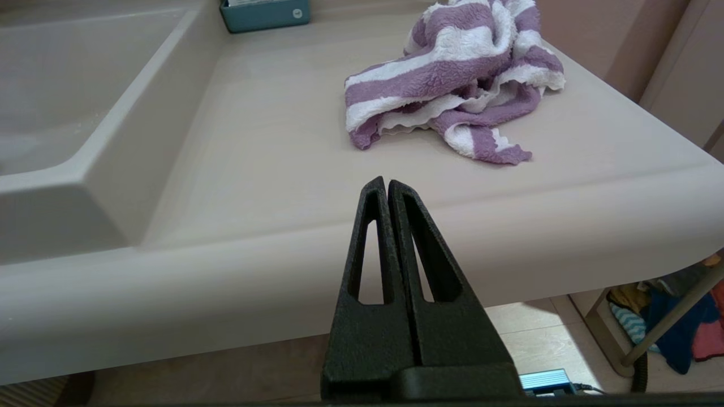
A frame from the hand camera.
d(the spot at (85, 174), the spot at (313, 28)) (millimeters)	333
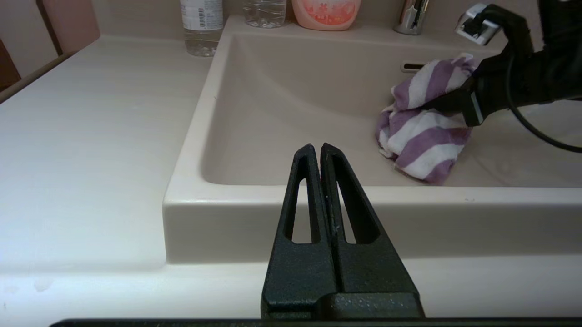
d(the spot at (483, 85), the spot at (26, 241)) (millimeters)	426
